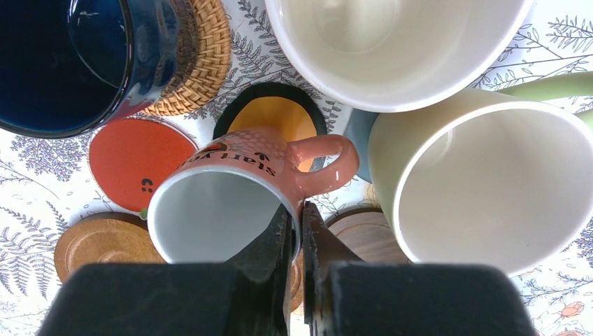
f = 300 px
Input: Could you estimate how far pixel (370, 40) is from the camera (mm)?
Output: 189 millimetres.
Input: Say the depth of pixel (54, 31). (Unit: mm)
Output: About 166 millimetres from the camera.
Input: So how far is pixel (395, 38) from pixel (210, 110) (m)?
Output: It comes to 0.129 metres.
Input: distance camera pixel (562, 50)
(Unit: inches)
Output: 7.6 inches.
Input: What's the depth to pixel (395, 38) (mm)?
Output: The depth is 176 millimetres.
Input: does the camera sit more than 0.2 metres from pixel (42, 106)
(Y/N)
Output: N
